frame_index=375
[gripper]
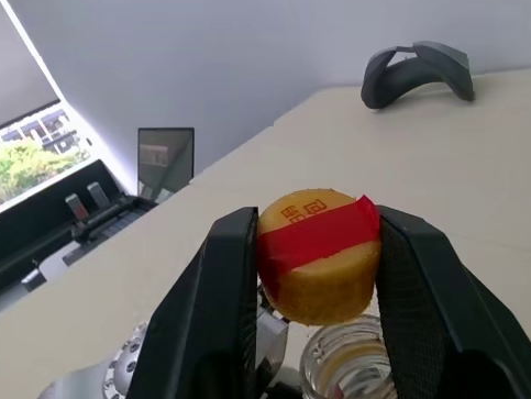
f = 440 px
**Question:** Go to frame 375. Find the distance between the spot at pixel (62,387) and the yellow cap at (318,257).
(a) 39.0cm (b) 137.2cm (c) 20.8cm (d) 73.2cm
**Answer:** c

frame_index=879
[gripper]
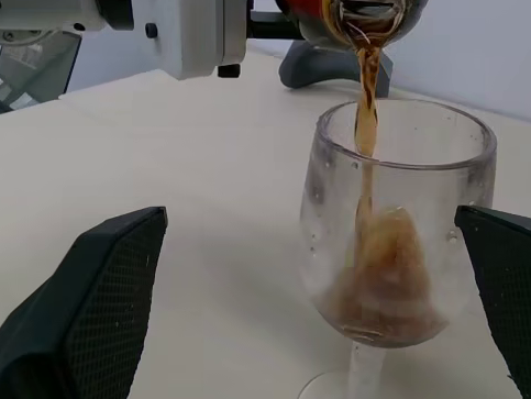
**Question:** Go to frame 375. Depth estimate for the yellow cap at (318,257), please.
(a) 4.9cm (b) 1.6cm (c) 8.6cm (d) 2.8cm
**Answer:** c

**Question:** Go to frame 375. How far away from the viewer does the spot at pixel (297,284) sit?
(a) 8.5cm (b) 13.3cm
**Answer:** a

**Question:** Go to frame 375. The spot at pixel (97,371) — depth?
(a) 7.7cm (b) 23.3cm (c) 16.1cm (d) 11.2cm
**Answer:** b

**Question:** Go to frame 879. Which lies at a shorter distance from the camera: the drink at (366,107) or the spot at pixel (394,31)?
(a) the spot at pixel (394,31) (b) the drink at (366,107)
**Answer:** a

